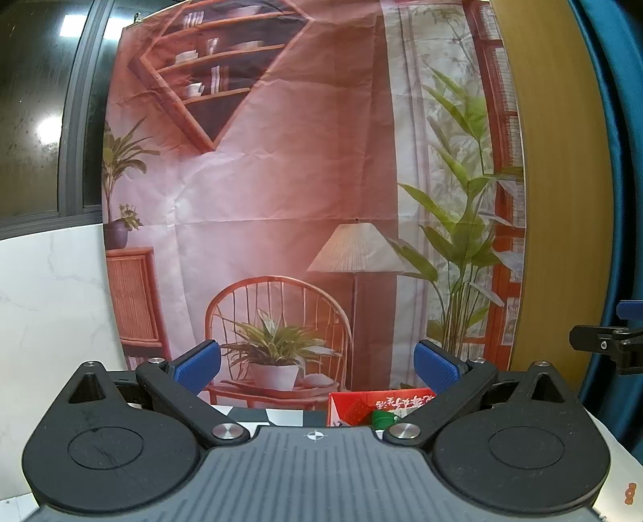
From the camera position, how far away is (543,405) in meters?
0.057

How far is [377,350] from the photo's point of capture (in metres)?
0.777

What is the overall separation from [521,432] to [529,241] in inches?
33.38

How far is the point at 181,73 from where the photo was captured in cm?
64.6

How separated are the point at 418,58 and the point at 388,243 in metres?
0.516

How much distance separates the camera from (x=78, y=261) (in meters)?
0.809

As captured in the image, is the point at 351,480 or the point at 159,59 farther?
the point at 159,59

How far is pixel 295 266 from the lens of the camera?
739mm

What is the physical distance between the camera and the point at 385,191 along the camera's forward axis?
27.26 inches

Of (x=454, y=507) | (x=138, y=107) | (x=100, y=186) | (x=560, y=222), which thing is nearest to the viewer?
(x=454, y=507)

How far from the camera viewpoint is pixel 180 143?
0.689 meters

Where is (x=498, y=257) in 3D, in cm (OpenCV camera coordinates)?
(49.3, -3.9, 70.5)

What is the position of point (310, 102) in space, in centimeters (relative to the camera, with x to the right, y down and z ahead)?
(-1.4, -41.5, 65.4)

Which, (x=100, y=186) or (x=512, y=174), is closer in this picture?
(x=512, y=174)

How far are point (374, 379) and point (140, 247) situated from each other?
758 millimetres

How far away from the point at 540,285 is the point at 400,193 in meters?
0.489

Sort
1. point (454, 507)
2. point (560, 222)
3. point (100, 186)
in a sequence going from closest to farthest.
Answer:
point (454, 507), point (560, 222), point (100, 186)

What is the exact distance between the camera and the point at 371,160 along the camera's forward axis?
0.680 metres

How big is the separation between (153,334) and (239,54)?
834 mm

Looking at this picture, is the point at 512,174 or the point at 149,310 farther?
the point at 149,310

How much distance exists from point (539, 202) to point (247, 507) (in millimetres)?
902

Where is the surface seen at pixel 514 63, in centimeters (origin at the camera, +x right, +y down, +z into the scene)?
(58.2, -61.1, 57.4)

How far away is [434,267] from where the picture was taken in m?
0.723
